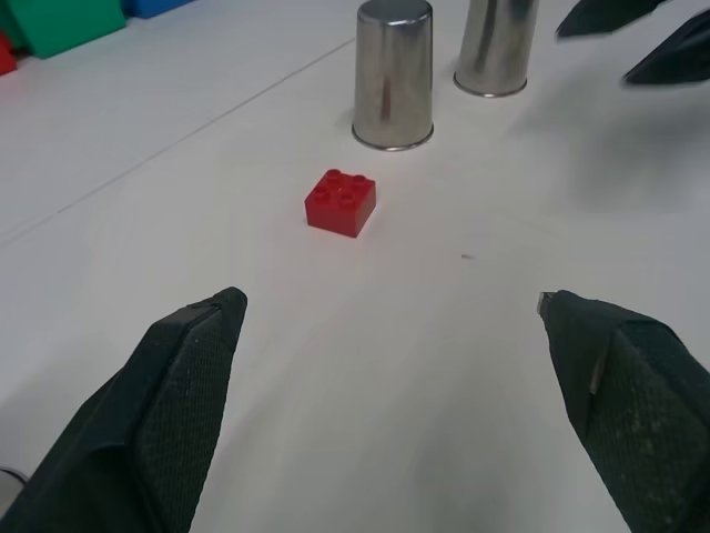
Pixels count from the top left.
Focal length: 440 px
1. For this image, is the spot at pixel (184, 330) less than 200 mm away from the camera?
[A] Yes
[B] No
[A] Yes
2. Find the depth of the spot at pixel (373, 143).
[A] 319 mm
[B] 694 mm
[A] 319 mm
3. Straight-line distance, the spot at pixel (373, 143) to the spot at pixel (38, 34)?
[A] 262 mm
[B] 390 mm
[B] 390 mm
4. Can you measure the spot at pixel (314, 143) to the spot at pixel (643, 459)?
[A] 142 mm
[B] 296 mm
[B] 296 mm
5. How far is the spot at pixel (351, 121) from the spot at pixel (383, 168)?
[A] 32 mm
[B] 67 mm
[B] 67 mm
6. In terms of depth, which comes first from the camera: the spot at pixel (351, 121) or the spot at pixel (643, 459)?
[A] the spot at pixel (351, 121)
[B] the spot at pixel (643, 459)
[B] the spot at pixel (643, 459)
